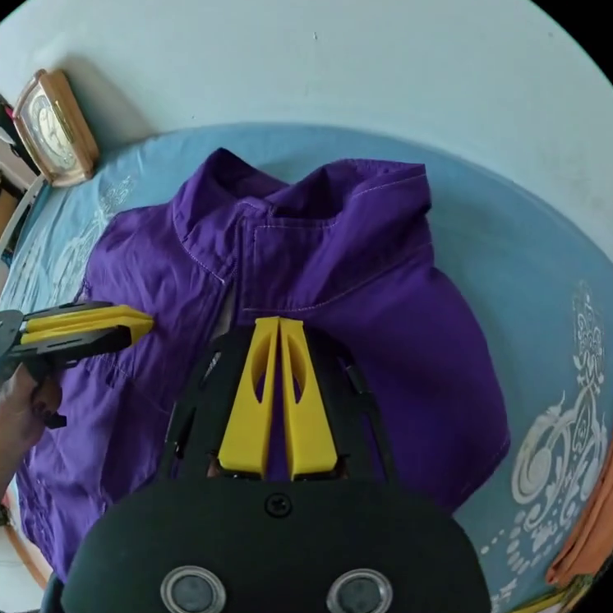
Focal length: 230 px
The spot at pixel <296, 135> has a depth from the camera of 29.4 cm.
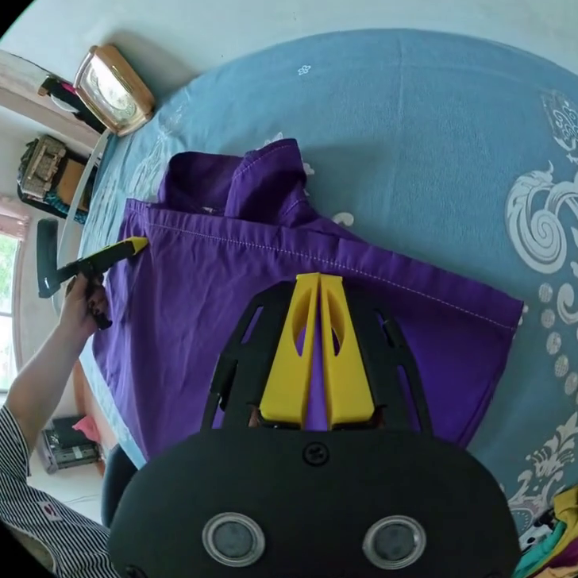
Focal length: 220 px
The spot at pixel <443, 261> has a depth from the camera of 16.2 cm.
